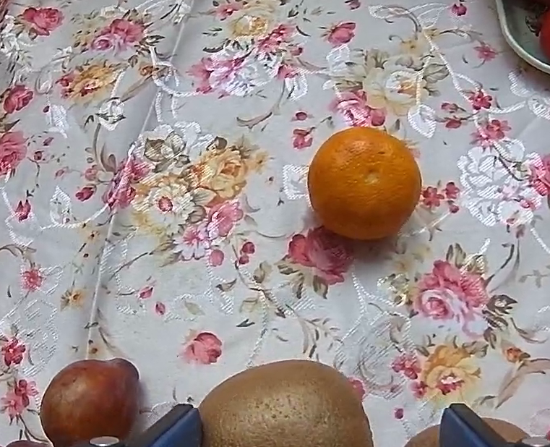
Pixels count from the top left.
The point at column 465, row 301 appears at a camera distance of 8.0 inches.
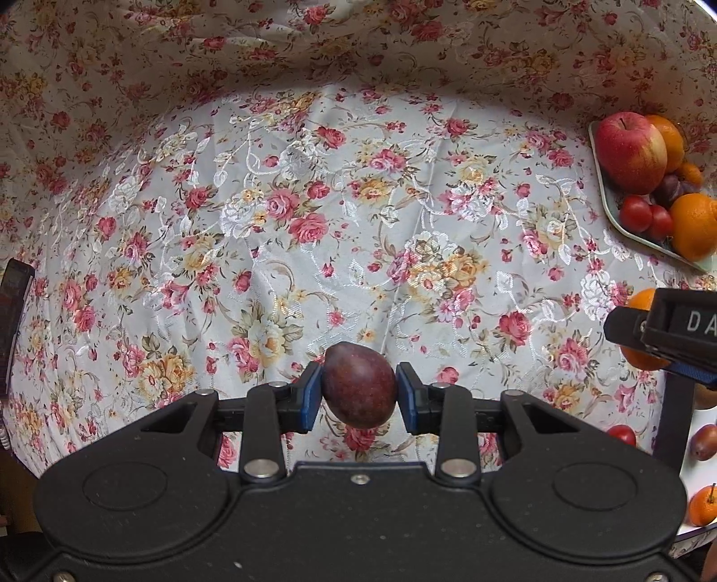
The point at column 301, row 70 appears at a camera distance of 11.6 inches.
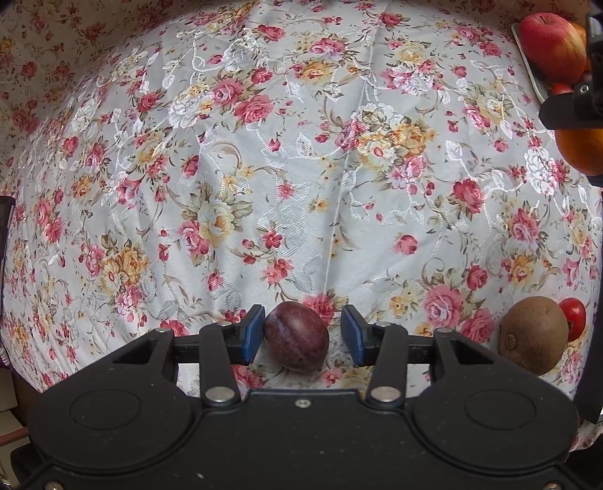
The point at column 366, row 277 appears at a camera distance of 6.6 inches.
